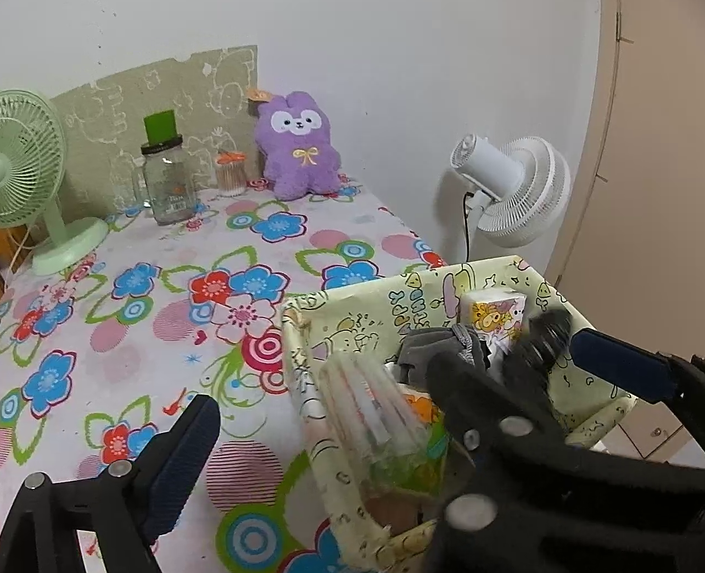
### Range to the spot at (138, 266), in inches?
Approximately 15.9 in.

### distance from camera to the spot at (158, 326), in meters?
Maybe 0.317 m.

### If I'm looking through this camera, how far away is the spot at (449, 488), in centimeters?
I'd say 19.1 cm.

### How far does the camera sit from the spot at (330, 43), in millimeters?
About 547 mm from the camera.

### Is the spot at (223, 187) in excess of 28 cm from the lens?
Yep.

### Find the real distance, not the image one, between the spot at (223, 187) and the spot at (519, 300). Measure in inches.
approx 21.0 in

